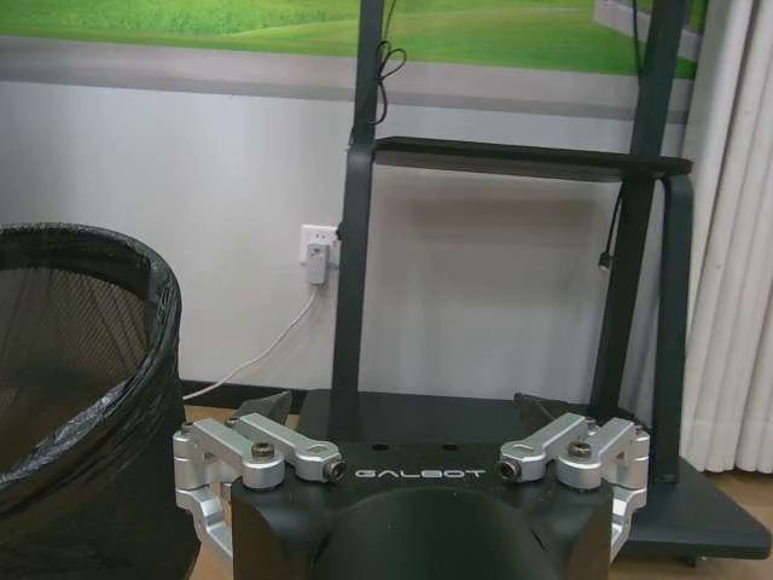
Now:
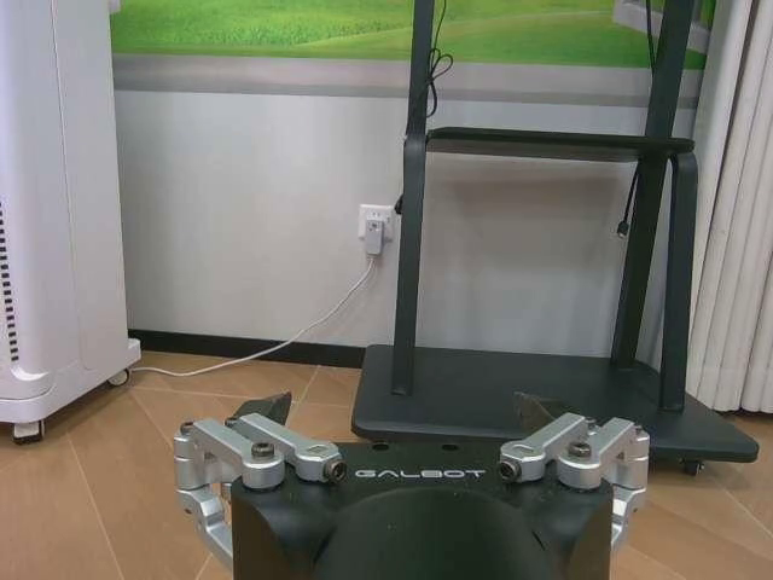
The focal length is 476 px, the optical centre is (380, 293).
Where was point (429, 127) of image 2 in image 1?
[378, 136]
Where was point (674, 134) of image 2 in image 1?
[663, 152]
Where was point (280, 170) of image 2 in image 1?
[206, 183]
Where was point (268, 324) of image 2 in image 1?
[196, 364]
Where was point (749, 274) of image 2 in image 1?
[747, 316]
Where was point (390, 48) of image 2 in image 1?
[336, 43]
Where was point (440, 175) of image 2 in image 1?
[390, 191]
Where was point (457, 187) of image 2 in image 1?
[414, 207]
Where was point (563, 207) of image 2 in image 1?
[535, 232]
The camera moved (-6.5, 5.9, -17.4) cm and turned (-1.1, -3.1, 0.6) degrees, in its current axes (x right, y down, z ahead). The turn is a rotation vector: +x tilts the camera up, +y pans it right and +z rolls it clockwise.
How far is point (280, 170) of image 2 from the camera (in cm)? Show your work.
In image 1: (206, 183)
Lens distortion: small
Without the rotation = (206, 183) rotated by (1.1, 3.1, -0.6) degrees = (233, 177)
Disparity in x = 233 - 280 = -47 px
Pixels from centre = 233 - 380 = -147 px
Depth = (focal length × move right - pixels from centre × move ahead) / disparity = (476 × (-6.5) - (-147) × (-17.4)) / (-47) = (-3094 - 2557.8) / (-47) = -5651.8 / (-47) = 120.3 cm
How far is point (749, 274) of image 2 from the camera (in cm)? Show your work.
In image 1: (747, 316)
Lens distortion: small
Without the rotation = (747, 316) rotated by (1.1, 3.1, -0.6) degrees = (790, 304)
Disparity in x = 790 - 749 = 41 px
Pixels from centre = 790 - 380 = 410 px
Depth = (focal length × move right - pixels from centre × move ahead) / disparity = (476 × (-6.5) - 410 × (-17.4)) / 41 = (-3094 - (-7134)) / 41 = 4040 / 41 = 98.5 cm
